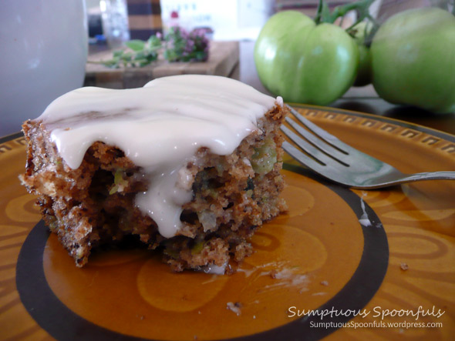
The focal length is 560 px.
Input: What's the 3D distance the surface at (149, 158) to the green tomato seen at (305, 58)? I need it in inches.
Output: Around 7.3 inches.
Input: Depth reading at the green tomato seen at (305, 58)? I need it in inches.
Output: Around 14.0 inches.
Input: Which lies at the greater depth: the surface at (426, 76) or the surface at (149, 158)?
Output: The surface at (426, 76).
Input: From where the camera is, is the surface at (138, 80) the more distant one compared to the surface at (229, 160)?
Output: Yes.
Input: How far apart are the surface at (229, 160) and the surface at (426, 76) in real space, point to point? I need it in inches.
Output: Around 7.2 inches.
